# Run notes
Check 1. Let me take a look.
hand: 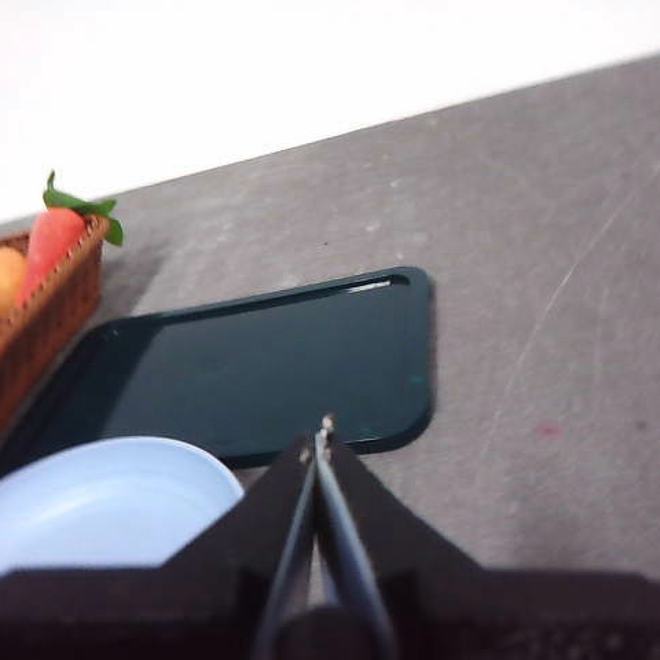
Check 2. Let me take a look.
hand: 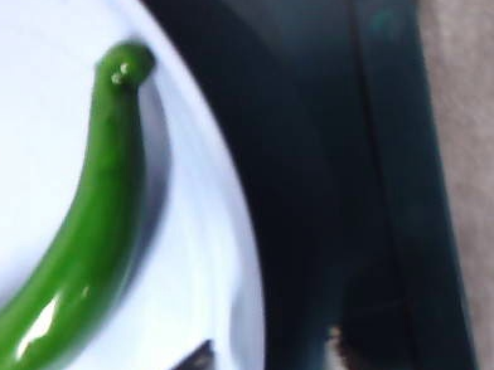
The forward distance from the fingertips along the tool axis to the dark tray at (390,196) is 1.0 cm.
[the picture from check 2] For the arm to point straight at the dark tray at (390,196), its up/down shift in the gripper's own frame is 3.6 cm up.
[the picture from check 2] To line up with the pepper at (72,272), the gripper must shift left.
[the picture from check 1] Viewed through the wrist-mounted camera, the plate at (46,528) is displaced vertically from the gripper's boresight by 14.3 cm down.
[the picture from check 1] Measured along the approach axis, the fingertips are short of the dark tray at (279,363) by 23.2 cm.
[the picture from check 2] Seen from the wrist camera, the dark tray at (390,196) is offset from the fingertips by 2.7 cm to the right.
